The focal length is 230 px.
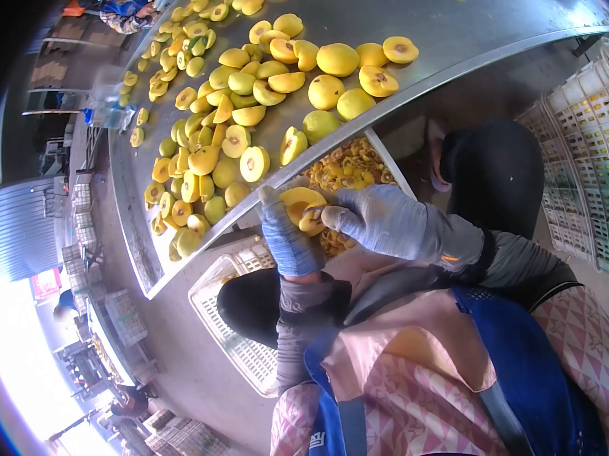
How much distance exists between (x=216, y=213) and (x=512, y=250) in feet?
1.74

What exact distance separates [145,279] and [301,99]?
0.77 meters

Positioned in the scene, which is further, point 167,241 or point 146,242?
point 146,242

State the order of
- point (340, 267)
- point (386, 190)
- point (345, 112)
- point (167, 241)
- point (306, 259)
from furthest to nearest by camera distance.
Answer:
point (167, 241)
point (340, 267)
point (345, 112)
point (306, 259)
point (386, 190)

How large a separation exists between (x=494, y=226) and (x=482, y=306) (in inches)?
4.71

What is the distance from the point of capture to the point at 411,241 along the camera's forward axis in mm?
237

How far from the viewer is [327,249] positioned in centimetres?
74.0

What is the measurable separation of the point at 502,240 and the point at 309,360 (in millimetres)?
278

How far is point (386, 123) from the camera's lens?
2.185 feet

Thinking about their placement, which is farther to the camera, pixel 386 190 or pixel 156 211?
pixel 156 211

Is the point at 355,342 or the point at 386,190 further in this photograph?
the point at 386,190

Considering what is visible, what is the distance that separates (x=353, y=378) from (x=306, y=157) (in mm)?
313

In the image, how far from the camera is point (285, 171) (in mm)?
373

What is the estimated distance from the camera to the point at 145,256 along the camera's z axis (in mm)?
721

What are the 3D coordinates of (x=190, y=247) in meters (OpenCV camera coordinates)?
(-0.252, 0.041, 0.473)

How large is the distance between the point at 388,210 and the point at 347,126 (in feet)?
0.53

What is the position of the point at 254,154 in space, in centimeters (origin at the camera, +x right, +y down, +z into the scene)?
(-9.5, -13.5, 41.0)

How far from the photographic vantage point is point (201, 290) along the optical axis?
86.8cm

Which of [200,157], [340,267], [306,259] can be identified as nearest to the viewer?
[306,259]

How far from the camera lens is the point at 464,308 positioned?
173mm

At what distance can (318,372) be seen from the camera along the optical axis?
233 mm

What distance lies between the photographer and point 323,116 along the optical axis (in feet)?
1.18

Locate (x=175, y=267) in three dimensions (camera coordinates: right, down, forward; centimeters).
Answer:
(-34.7, 10.1, 54.9)
